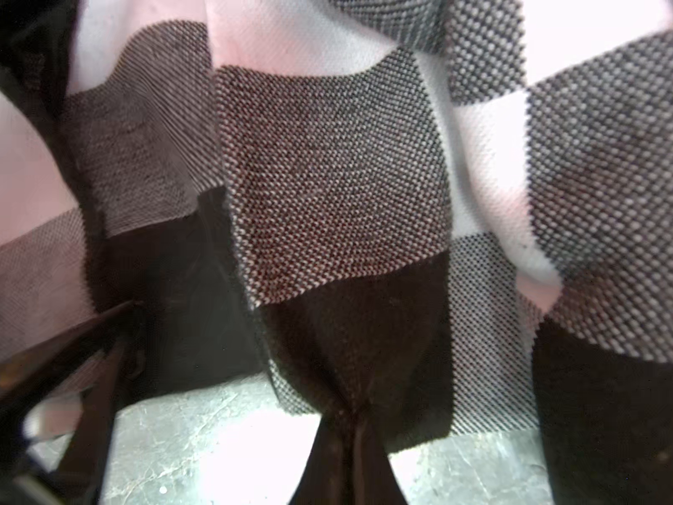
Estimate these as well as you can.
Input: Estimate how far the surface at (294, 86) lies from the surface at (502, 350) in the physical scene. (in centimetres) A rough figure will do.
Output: approx. 12 centimeters
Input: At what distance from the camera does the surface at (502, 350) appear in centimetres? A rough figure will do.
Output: approx. 11 centimeters
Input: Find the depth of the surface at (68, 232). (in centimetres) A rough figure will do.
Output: approx. 13 centimeters
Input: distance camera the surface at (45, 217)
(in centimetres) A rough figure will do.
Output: approx. 13 centimeters
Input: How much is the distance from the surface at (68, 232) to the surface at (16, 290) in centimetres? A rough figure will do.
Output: approx. 3 centimeters
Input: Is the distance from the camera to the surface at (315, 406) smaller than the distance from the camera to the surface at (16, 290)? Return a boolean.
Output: true
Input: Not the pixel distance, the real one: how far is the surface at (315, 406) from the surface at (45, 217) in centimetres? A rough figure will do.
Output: approx. 15 centimeters
